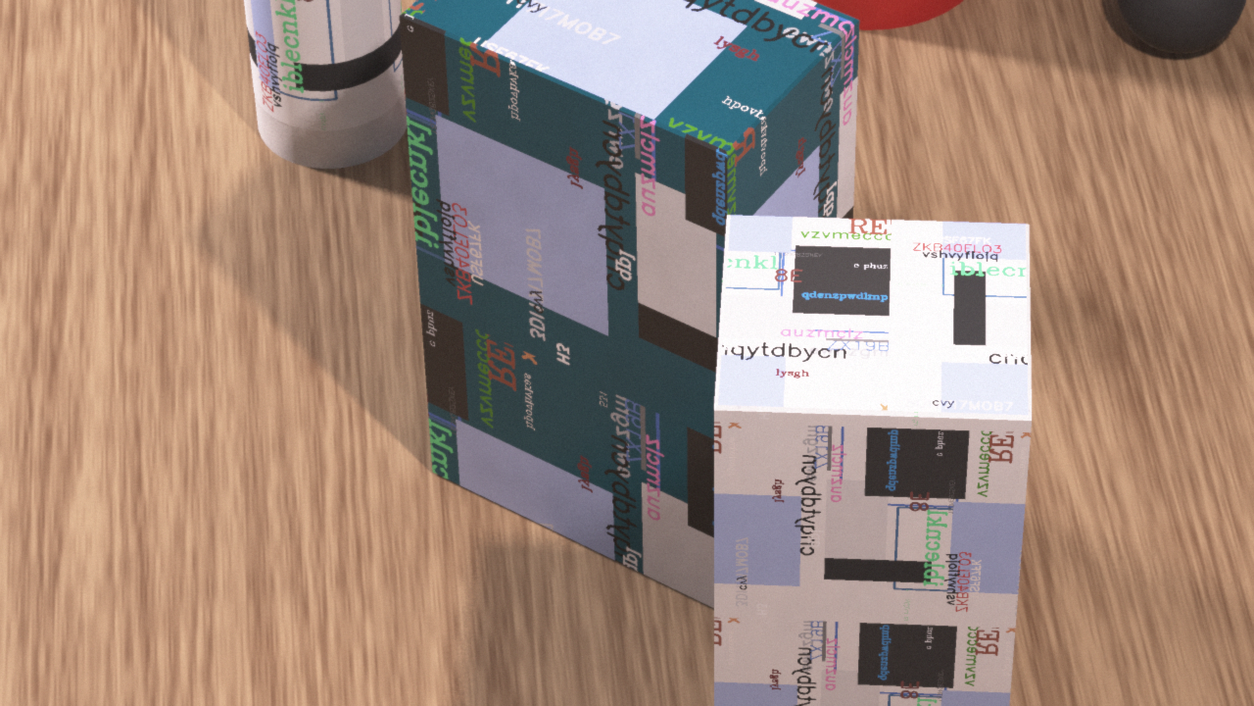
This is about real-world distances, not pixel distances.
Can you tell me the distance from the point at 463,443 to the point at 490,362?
3.8 centimetres

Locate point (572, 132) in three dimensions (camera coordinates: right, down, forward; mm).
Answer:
(-13, -54, 962)

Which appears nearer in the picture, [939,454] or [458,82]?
[939,454]

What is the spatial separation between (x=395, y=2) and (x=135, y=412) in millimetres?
146

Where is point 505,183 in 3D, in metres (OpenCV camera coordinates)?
(-0.031, -0.042, 0.989)

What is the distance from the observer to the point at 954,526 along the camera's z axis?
852 millimetres

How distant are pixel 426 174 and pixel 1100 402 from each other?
0.216 meters

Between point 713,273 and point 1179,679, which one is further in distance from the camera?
point 1179,679

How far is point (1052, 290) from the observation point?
44.69 inches

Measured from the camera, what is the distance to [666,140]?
943 mm

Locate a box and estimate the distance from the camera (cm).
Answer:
(605, 240), 98.0 cm

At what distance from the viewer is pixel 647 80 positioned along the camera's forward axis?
0.953 m

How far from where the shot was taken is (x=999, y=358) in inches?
33.10

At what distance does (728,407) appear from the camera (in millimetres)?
832

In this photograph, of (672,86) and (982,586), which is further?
(672,86)

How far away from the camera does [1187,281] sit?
113.7 cm

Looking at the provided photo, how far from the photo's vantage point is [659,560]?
1.049 metres

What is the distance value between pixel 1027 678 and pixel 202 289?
0.896ft
